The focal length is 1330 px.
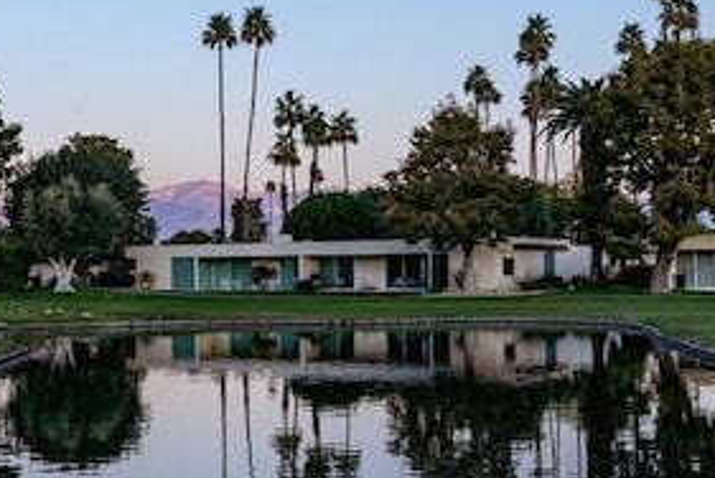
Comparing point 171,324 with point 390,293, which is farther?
point 390,293

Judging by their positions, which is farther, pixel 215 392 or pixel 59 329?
pixel 59 329

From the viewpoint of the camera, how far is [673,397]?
23.6 m

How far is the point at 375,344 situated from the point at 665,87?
118 ft

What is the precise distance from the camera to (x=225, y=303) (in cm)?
6145

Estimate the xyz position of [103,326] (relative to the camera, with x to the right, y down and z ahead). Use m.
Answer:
(-9.44, 3.26, 48.87)

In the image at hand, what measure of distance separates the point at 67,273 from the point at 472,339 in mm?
39027

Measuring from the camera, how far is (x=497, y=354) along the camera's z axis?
34.8 metres

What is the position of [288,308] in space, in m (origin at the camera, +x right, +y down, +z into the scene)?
(-3.04, 3.08, 58.42)

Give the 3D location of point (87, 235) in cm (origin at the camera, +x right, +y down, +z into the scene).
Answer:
(-1498, -21, 7310)

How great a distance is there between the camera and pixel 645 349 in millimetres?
35943

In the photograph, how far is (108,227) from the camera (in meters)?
73.7

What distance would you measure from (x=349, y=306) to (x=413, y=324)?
1161 centimetres

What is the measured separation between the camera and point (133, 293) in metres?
74.9

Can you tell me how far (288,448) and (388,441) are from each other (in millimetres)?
1489

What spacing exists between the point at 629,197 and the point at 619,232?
224cm

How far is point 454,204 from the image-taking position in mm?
71640

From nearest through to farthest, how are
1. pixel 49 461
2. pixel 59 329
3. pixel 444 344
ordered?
pixel 49 461, pixel 444 344, pixel 59 329

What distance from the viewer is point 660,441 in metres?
18.2

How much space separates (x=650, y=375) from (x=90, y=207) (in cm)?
4988

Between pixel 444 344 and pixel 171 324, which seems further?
pixel 171 324

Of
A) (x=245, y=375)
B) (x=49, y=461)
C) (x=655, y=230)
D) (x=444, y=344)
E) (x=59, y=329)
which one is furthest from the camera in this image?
(x=655, y=230)

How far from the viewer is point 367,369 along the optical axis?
30.9 metres
